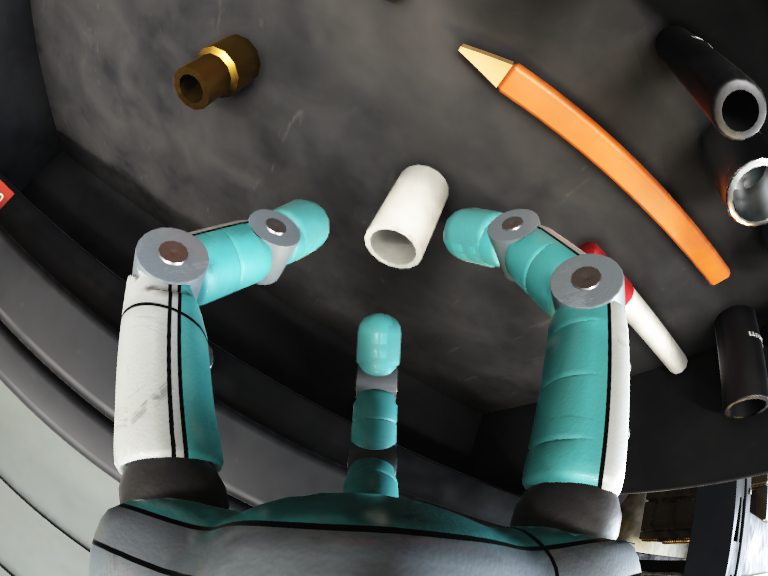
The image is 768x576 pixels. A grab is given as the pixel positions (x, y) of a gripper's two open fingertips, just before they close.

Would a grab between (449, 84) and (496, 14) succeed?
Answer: No

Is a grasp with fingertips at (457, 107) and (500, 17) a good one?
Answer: No

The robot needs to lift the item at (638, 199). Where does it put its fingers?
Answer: [[599, 194], [657, 144]]

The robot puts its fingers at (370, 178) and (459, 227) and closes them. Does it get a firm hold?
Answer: Yes

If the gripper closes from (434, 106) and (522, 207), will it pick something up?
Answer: No

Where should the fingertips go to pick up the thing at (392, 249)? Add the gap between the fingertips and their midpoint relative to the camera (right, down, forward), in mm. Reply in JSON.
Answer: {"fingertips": [[369, 182], [458, 227]], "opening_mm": 49, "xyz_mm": [15, -41, 175]}

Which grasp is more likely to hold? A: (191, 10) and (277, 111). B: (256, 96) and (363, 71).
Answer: A

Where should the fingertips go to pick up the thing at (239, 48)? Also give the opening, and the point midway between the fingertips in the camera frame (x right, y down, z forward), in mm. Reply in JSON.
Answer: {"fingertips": [[206, 24], [253, 105]], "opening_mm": 52, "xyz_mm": [-77, -112, 150]}

